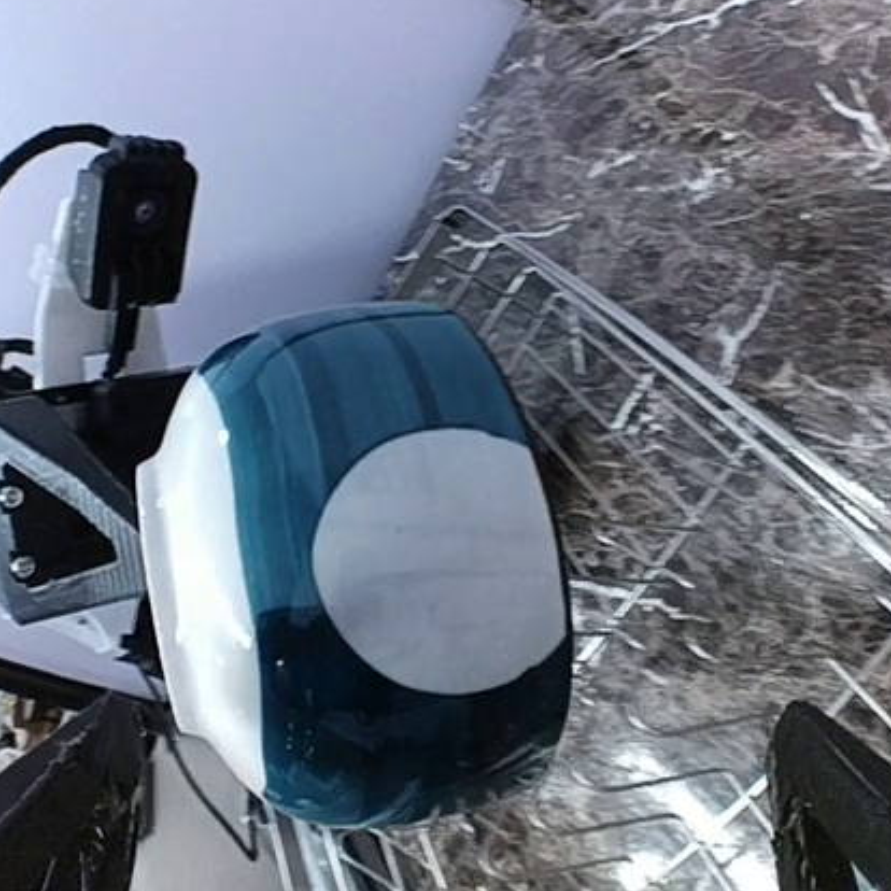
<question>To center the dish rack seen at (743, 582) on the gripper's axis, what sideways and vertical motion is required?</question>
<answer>Right by 12.8cm, down by 12.5cm</answer>
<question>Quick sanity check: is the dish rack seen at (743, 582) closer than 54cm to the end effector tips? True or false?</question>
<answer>True</answer>
